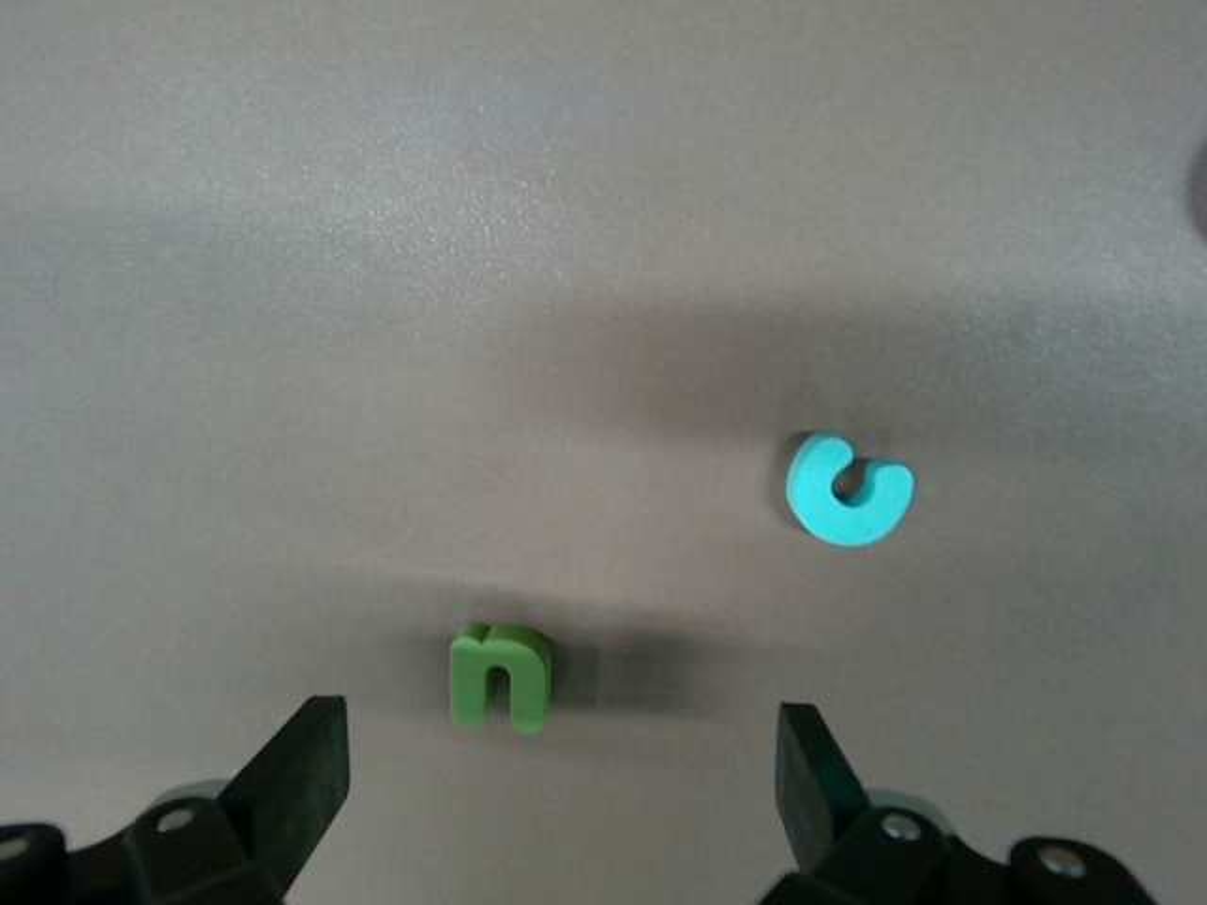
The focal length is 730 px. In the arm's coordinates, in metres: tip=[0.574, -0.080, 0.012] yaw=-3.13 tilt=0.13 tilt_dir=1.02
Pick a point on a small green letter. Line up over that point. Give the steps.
Small green letter: pixel (483, 649)
Going straight down, the gripper lands at: (572, 696)
Offset right in the picture: about -0.020 m
Offset up in the picture: about 0.016 m
Picture right, in the arm's axes = (cos(yaw), sin(yaw)) = (cos(-3.13), sin(-3.13)) = (-1.000, -0.012)
Picture up, in the arm's axes = (-sin(yaw), cos(yaw)) = (0.012, -1.000)
Move = offset right * picture right + offset up * picture up = -0.020 * (-1.000, -0.012) + 0.016 * (0.012, -1.000) = (0.020, -0.016) m
Goal = tip + move = (0.574, -0.080) + (0.020, -0.016) = (0.594, -0.096) m
Length of the move = sqrt(0.020^2 + (-0.016)^2) = 0.026 m
Lined up before the move (within 0.02 m)? 0.026 >= 0.02, so no
